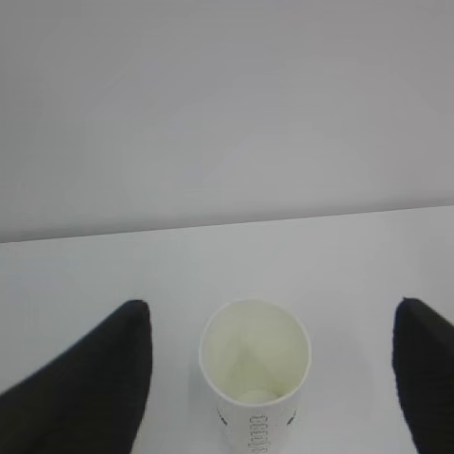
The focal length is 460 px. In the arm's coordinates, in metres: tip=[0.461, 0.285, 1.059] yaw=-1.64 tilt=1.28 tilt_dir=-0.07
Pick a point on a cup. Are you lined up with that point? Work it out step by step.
Cup: pixel (254, 375)
Spot straight below the gripper: below the picture
Error right in the picture ≈ -0.005 m
Error up in the picture ≈ 0.170 m
Picture right, in the arm's axes = (cos(yaw), sin(yaw)) = (cos(-1.64), sin(-1.64)) = (-0.069, -0.998)
Picture up, in the arm's axes = (-sin(yaw), cos(yaw)) = (0.998, -0.069)
Move = error right × picture right + error up × picture up = -0.005 × (-0.069, -0.998) + 0.170 × (0.998, -0.069) = (0.170, -0.007) m
Goal = tip + move = (0.461, 0.285) + (0.170, -0.007) = (0.631, 0.278) m
Length of the move = √(0.170² + (-0.007)²) = 0.170 m
Lined up (within 0.02 m)? 0.170 ≥ 0.02, so no
